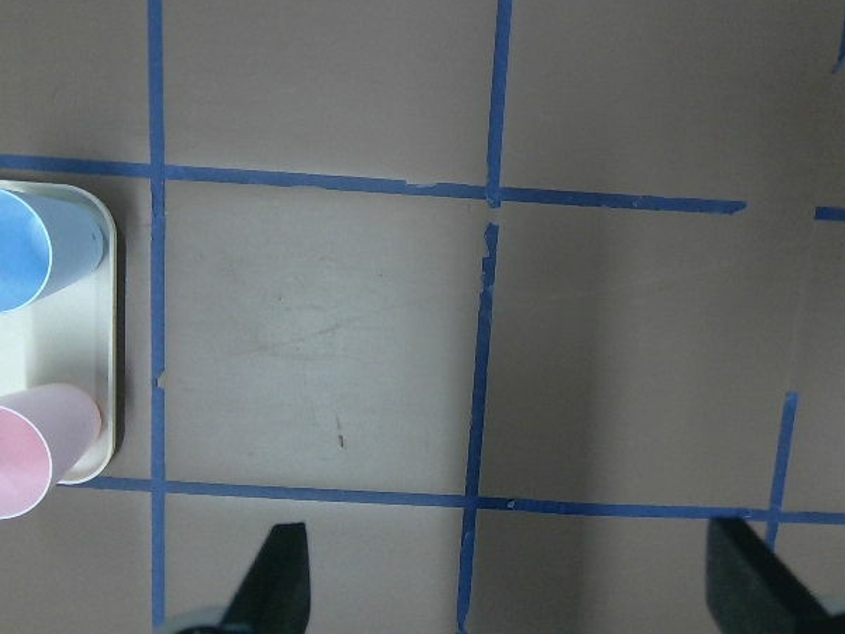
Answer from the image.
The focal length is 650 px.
1. Advance the TCP 14cm along its approach direction: would it remain short of the cup at x=48, y=422?
yes
2. I need to line up with the cup at x=48, y=422. How far sideways, in centimetres? Digits only. Use signs: + is right.
-27.6
